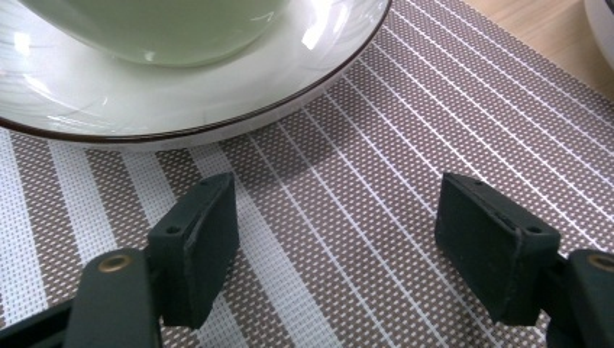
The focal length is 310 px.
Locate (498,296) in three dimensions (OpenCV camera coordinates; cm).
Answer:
(4.2, 2.7, 6.7)

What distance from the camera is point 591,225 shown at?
0.107m

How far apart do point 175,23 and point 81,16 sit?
0.085 feet

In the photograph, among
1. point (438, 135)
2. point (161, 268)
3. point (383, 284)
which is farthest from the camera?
point (438, 135)

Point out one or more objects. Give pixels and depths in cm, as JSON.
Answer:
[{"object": "brown-and-white striped woven placemat", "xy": [377, 180], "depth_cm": 11.5}, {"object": "white saucer", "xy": [180, 93], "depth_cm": 12.8}]

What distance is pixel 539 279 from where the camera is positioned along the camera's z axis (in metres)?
0.063

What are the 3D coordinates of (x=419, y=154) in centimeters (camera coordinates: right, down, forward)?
(4.4, -0.7, 12.1)

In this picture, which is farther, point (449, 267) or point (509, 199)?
point (449, 267)

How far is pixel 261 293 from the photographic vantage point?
0.314 ft

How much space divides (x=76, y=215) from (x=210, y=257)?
68 mm

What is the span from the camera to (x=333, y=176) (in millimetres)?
116

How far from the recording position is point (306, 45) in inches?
5.53

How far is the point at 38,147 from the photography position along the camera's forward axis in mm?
121

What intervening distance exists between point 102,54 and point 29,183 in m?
0.062

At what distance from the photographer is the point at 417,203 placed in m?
0.111

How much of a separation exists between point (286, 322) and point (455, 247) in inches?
2.06

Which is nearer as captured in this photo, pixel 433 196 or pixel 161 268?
pixel 161 268

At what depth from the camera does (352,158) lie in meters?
0.120
